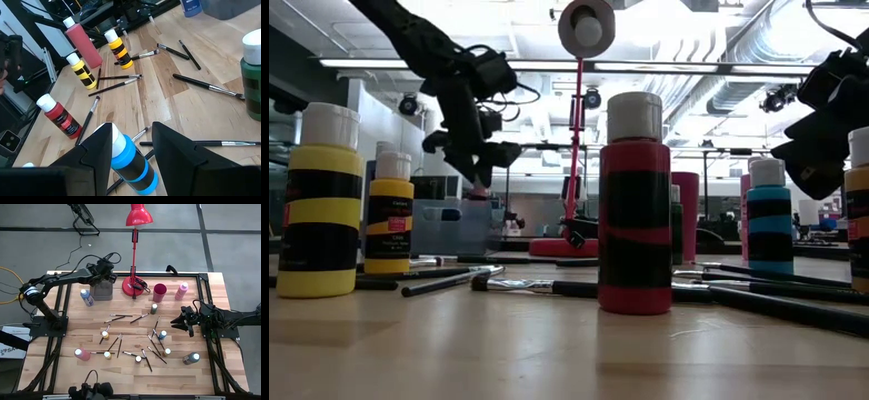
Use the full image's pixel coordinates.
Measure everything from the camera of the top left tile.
Prompt: Could you figure out which of the surface at (11, 103) and the surface at (119, 115) is farther away?
[A] the surface at (119, 115)
[B] the surface at (11, 103)
Response: B

Prompt: Depth to the surface at (22, 149), please.
[A] 22.3 cm
[B] 41.3 cm
[C] 76.4 cm
[D] 12.1 cm
Response: B

Prompt: How far is the surface at (61, 79) from where the picture was taken?
[A] 64.5 cm
[B] 20.5 cm
[C] 36.4 cm
[D] 114.3 cm
Response: A

Prompt: Need to know the nearer one: the surface at (53, 138) or the surface at (136, 28).
[A] the surface at (53, 138)
[B] the surface at (136, 28)
Response: A

Prompt: Give me the range from the camera to the surface at (235, 10).
[A] 83.3 cm
[B] 40.4 cm
Response: B

Prompt: What is the direct line distance between the surface at (119, 115) and the surface at (235, 10)?
[A] 16.9 cm
[B] 8.3 cm
[C] 34.6 cm
Response: C

